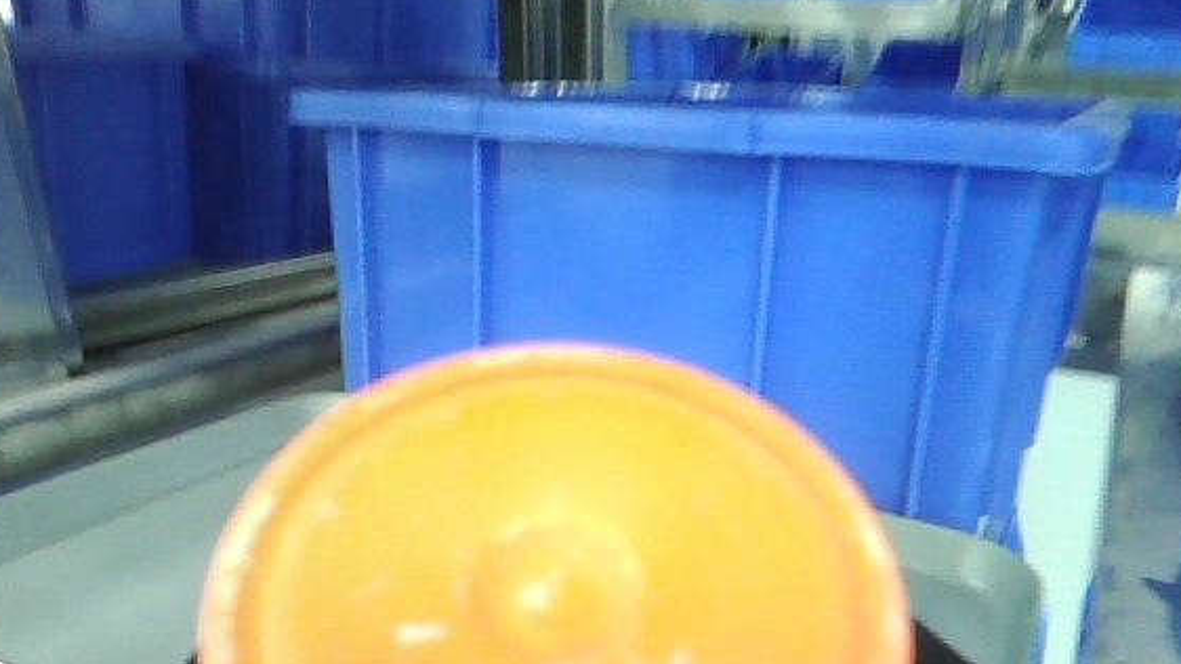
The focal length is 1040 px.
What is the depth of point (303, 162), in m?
0.856
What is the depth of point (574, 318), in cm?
46.6
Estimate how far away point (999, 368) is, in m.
0.382
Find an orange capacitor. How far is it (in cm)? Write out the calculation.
Position in the image: (551, 627)
Edge pixels: (198, 631), (910, 631)
Size in pixels = 910 - 198 = 712 px
Real size ≈ 5.5 cm
Distance = focal length * real size / size in pixels = 1040 * 5.5 / 712 = 8.0 cm
